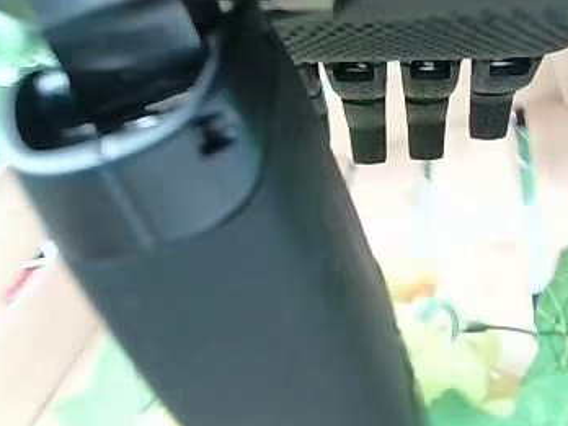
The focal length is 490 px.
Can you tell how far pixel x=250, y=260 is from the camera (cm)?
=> approximately 6.0 cm
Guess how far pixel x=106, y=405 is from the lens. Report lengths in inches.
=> approximately 9.3 in
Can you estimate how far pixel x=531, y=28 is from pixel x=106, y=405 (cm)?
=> approximately 23.1 cm
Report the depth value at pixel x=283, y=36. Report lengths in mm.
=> approximately 69 mm
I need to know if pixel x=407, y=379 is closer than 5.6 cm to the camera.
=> nope
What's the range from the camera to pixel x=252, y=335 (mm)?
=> approximately 65 mm
